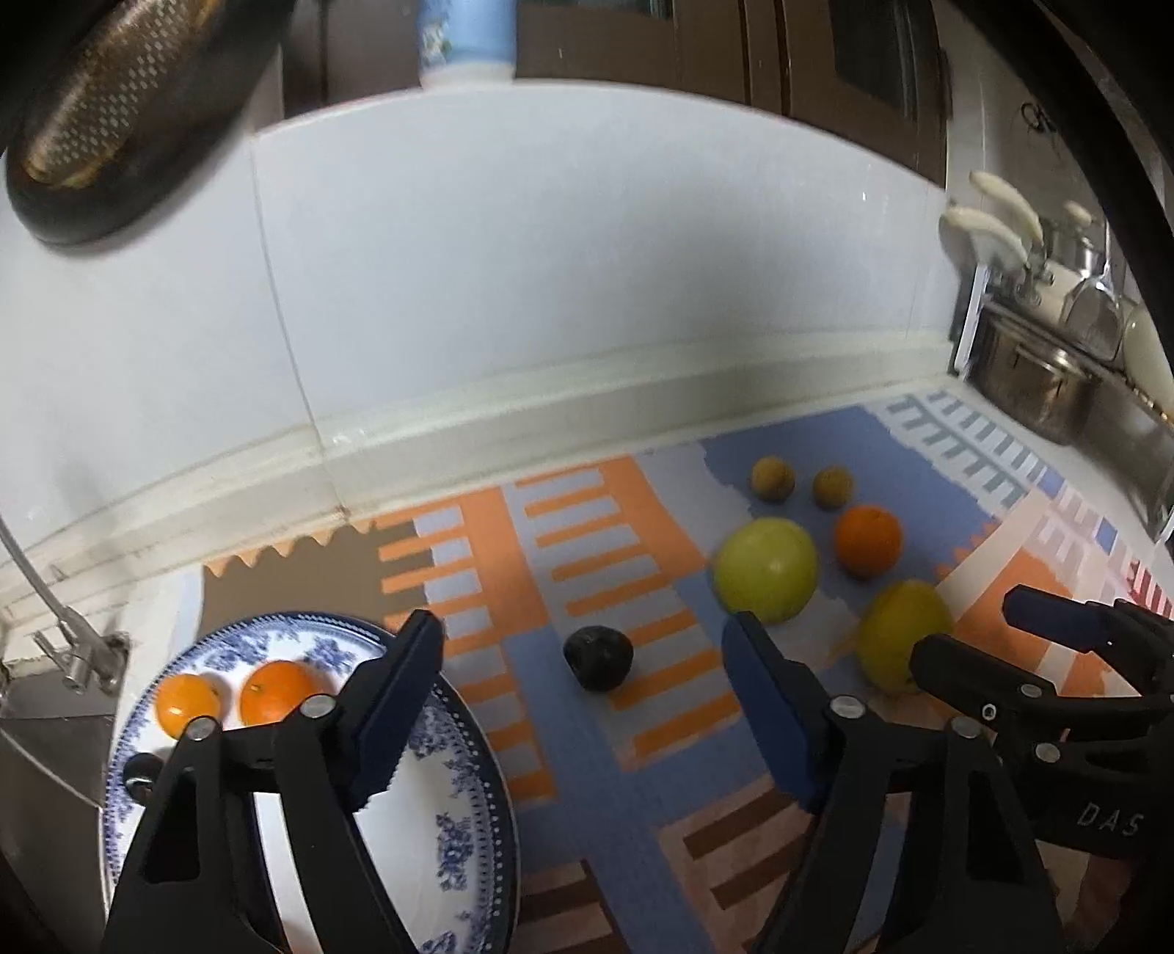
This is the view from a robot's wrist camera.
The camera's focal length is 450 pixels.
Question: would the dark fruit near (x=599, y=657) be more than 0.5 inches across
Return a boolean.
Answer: True

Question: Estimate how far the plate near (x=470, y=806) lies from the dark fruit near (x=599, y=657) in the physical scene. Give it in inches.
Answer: 2.9

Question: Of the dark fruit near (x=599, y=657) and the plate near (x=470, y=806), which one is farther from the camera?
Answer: dark fruit

